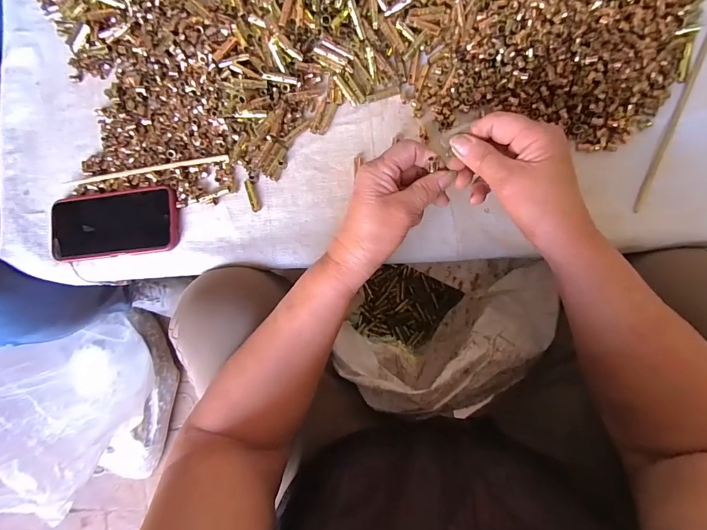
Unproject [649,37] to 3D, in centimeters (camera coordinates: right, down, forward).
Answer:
(28.5, -21.9, 35.3)

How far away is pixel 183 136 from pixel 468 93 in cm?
33.7

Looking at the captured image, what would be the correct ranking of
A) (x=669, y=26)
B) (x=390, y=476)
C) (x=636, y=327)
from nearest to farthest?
(x=636, y=327) → (x=390, y=476) → (x=669, y=26)

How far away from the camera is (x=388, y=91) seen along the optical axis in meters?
0.421

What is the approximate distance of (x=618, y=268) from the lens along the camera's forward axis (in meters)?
0.285

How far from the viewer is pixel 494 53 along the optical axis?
38.3 cm

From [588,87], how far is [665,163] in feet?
0.366

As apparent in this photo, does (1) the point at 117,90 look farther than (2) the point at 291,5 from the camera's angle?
Yes

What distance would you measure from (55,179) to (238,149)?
0.243 metres

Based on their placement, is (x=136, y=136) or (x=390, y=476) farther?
(x=136, y=136)

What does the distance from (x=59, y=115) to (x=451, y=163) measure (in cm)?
49.6

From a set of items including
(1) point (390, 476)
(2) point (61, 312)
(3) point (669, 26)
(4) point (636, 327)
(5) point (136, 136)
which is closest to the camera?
(4) point (636, 327)

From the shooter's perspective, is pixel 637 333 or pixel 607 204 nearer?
pixel 637 333

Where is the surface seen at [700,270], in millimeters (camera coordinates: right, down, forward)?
(360, 6, 381)

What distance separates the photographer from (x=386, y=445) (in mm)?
355

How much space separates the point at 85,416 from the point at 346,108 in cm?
61.8

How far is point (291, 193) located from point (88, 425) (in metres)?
0.516

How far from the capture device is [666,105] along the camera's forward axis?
37.5 centimetres

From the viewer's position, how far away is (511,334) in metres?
0.446

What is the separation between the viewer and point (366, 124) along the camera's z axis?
426 millimetres

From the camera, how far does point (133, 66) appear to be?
45.4 cm

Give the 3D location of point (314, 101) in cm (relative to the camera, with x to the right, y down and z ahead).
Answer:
(-4.6, -19.4, 43.3)

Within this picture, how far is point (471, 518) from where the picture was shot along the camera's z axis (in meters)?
0.265
